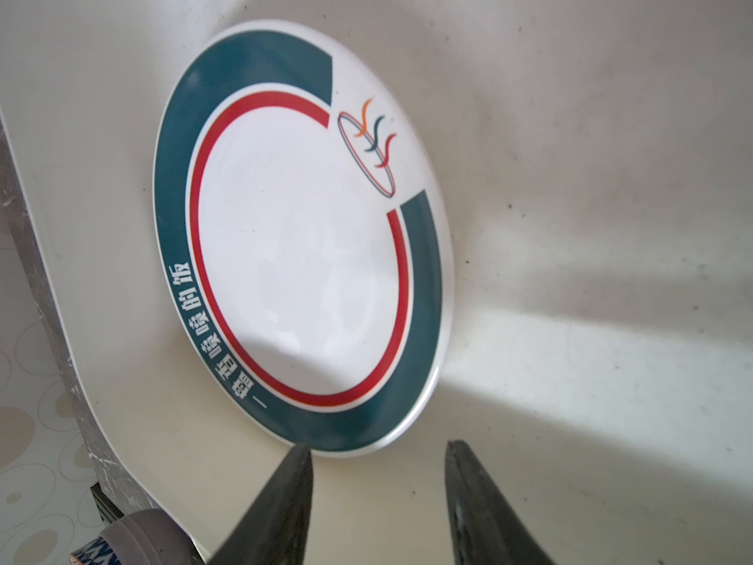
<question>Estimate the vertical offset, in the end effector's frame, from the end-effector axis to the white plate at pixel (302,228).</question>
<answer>up by 43 mm</answer>
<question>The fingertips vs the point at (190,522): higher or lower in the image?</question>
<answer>higher</answer>
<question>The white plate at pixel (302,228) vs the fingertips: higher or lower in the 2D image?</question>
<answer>higher</answer>
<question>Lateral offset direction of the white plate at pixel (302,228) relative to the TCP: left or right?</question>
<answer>left</answer>
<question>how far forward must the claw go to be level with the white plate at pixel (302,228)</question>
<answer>approx. 74 mm</answer>
